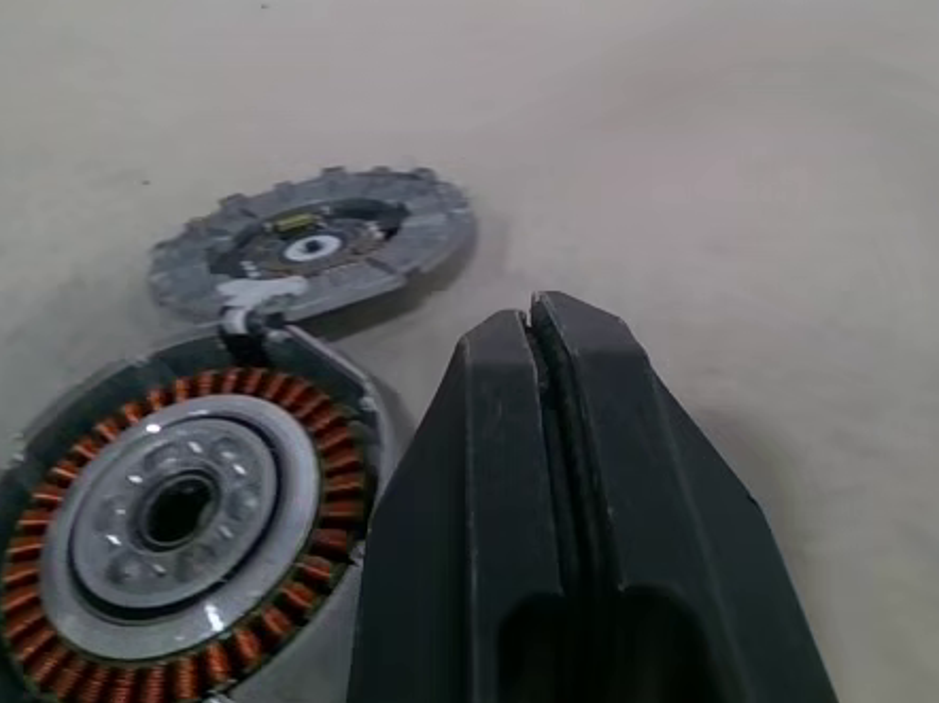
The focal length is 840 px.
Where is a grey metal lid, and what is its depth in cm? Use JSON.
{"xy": [321, 245], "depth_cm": 23.7}
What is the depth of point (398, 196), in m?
0.247
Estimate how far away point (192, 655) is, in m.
0.144
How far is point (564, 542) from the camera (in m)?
0.064
